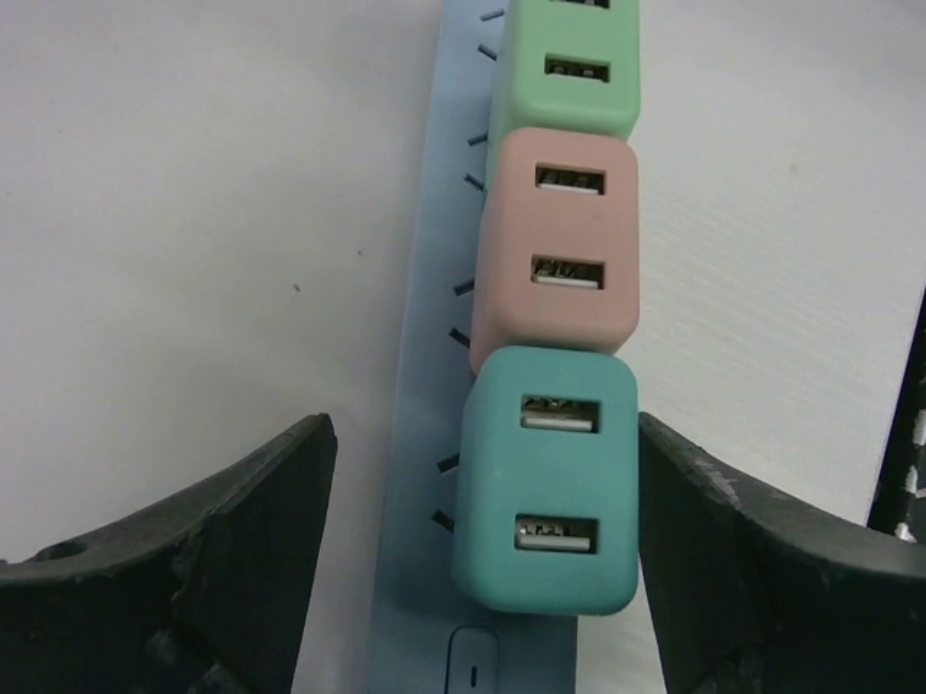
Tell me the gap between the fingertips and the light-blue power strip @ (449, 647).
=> 4.8 centimeters
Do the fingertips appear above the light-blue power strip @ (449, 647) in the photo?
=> Yes
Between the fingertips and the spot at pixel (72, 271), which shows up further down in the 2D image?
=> The fingertips
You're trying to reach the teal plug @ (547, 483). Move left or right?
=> Right
